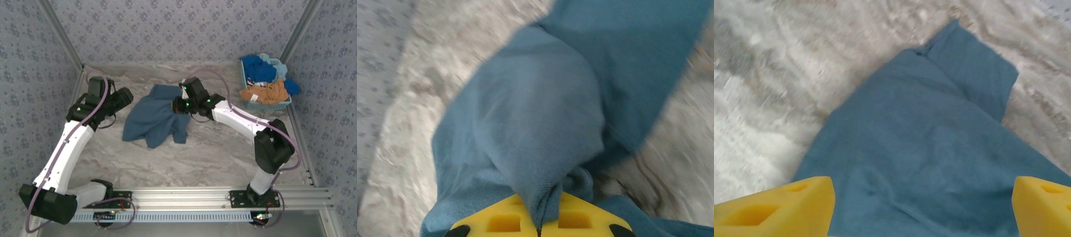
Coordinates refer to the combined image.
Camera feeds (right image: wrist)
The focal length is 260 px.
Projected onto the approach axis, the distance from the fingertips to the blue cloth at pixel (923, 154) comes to 0.150 metres.
